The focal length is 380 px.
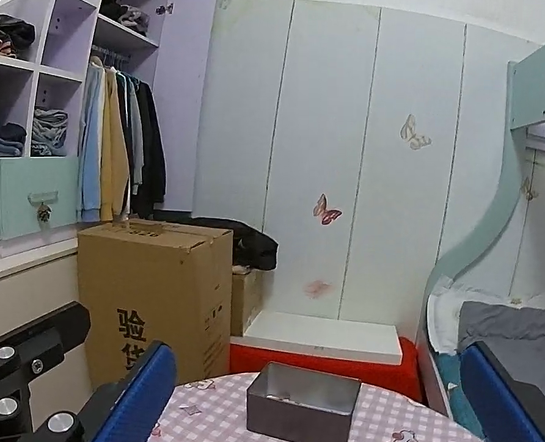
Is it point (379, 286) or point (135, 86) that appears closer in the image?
point (135, 86)

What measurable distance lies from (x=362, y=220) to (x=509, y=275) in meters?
0.741

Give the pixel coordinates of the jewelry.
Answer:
(284, 397)

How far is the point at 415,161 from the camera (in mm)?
1522

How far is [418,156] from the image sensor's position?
151.7 cm

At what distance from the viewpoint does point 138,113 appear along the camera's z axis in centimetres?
145.6

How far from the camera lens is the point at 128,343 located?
110.9cm

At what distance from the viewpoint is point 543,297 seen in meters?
1.392

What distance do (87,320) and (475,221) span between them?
1656mm

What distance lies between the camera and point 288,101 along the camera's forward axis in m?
1.612

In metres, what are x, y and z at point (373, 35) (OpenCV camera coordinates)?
(0.426, -0.834, 1.494)

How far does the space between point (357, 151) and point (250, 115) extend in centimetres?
50.1

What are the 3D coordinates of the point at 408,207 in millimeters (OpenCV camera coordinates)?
(581, -63, 1553)

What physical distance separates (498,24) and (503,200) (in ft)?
2.780

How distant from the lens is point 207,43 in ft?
5.256

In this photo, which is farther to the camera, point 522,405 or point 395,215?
point 395,215

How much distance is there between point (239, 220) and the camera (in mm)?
1725
